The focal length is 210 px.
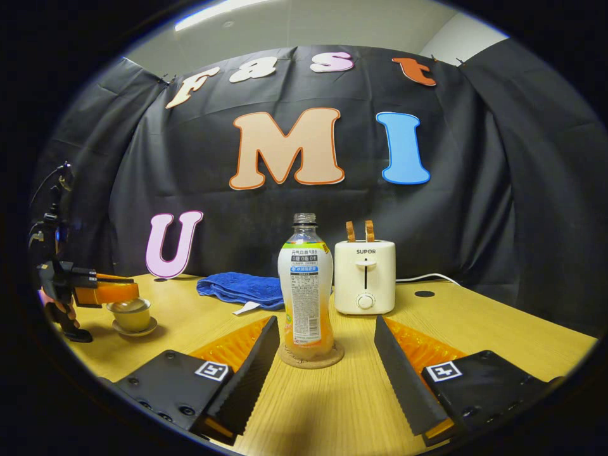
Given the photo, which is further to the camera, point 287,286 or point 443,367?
point 287,286

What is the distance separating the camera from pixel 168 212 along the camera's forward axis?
0.77 m

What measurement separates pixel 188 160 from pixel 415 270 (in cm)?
101.8

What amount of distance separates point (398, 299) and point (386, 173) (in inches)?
17.33

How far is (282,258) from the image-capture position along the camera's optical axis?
0.774 feet

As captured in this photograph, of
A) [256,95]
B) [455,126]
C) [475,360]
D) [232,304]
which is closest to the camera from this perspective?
[475,360]

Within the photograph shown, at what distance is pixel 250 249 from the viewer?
2.337 feet

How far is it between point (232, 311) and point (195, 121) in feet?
2.95

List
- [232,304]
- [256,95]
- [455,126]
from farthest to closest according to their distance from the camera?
[256,95]
[455,126]
[232,304]

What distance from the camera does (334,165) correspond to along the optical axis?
0.62 meters

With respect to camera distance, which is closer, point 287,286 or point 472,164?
point 287,286

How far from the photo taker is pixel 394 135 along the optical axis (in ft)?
1.92

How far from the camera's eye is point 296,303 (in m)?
0.22

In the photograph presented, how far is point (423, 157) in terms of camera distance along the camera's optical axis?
57.4 centimetres

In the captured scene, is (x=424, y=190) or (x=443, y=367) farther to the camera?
(x=424, y=190)

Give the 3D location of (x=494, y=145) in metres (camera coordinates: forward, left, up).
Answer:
(0.464, -0.715, 0.383)

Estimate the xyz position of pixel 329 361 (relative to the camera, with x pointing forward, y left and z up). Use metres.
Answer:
(0.223, -0.028, -0.208)

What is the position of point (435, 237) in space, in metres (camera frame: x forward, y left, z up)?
(0.568, -0.427, -0.034)

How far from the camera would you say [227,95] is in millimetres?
692

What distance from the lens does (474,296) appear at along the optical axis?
1.238 feet

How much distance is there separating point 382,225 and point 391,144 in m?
0.31

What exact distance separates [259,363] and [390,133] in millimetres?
744

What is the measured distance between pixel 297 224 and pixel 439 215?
0.54 meters
